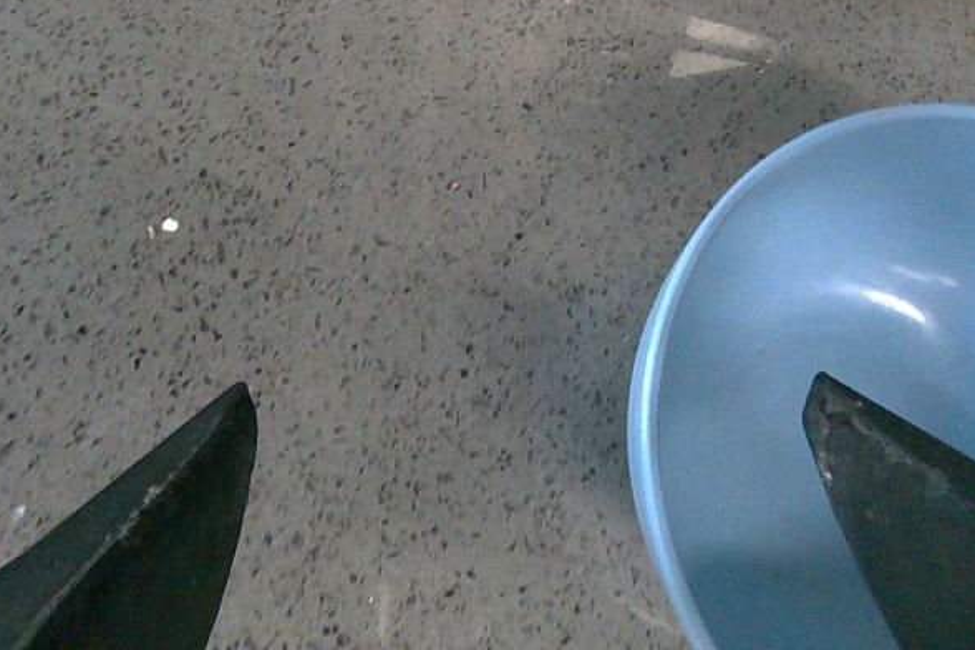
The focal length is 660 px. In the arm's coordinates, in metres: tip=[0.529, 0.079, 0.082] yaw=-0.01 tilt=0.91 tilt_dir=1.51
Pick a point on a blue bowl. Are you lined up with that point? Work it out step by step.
Blue bowl: pixel (843, 261)
Spot straight below the gripper: (472, 448)
Gap right in the picture ≈ 0.091 m
Gap up in the picture ≈ 0.045 m
Picture right, in the arm's axes = (cos(yaw), sin(yaw)) = (cos(-0.01), sin(-0.01)) = (1.000, -0.010)
Picture up, in the arm's axes = (-sin(yaw), cos(yaw)) = (0.010, 1.000)
Move = gap right × picture right + gap up × picture up = 0.091 × (1.000, -0.010) + 0.045 × (0.010, 1.000) = (0.091, 0.044) m
New position = tip + move = (0.529, 0.079) + (0.091, 0.044) = (0.620, 0.123) m
Distance to move = √(0.091² + 0.044²) = 0.101 m
Lined up (within 0.02 m)? 0.101 ≥ 0.02, so no
